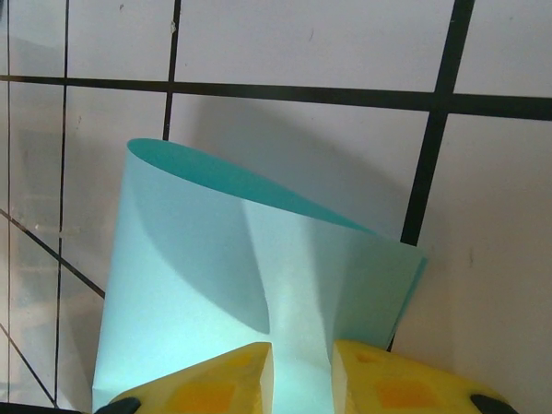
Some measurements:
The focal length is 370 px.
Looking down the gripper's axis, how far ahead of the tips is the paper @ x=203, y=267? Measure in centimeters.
~1.8 cm
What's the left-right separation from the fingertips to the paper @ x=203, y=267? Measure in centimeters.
left: 2.8 cm
